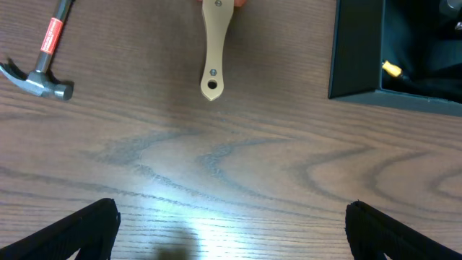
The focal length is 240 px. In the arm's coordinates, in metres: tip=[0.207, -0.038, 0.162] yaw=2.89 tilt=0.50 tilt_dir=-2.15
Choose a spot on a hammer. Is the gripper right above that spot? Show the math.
Hammer: at (36, 84)
Going straight down, the gripper lands at: (205, 162)
Gap right in the image ≈ -0.166 m
Gap up in the image ≈ 0.080 m
Image right, in the arm's axes = (cos(yaw), sin(yaw)) = (cos(2.89), sin(2.89)) = (-0.969, 0.249)
Image up, in the arm's axes = (-sin(yaw), cos(yaw)) = (-0.249, -0.969)
Move = gap right * image right + gap up * image up = -0.166 * (-0.969, 0.249) + 0.080 * (-0.249, -0.969) = (0.141, -0.119) m
Goal = tip + move = (0.207, -0.038) + (0.141, -0.119) = (0.348, -0.157) m
Length of the move = sqrt(0.141^2 + (-0.119)^2) = 0.185 m
Lined up (within 0.02 m)? 0.185 >= 0.02, so no
